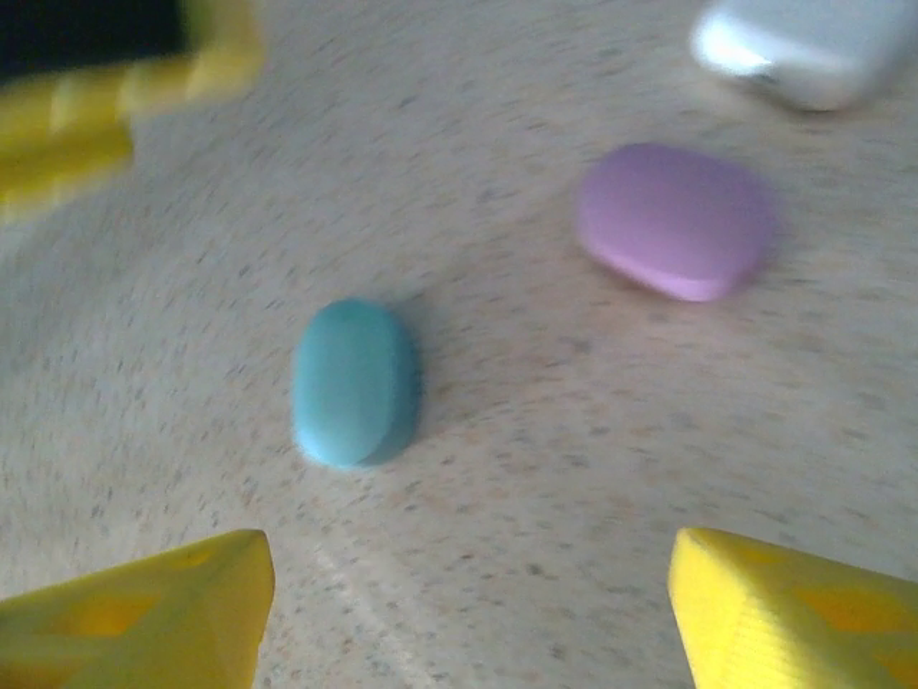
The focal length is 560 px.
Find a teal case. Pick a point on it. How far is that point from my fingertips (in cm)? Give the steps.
Where the fingertips would meet: pixel (469, 559), depth: about 9.3 cm
Teal case: pixel (355, 381), depth: about 18.7 cm
Ahead = object depth - fingertip depth = 18.7 - 9.3 = 9.4 cm
Right of the fingertips: about -3.7 cm
Down from the fingertips: about -2.4 cm
Distance = sqrt(ahead^2 + right^2 + down^2) = sqrt(9.4^2 + (-3.7)^2 + (-2.4)^2) = 10.4 cm
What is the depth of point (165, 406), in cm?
24.8
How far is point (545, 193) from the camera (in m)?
0.21
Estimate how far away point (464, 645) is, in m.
0.18
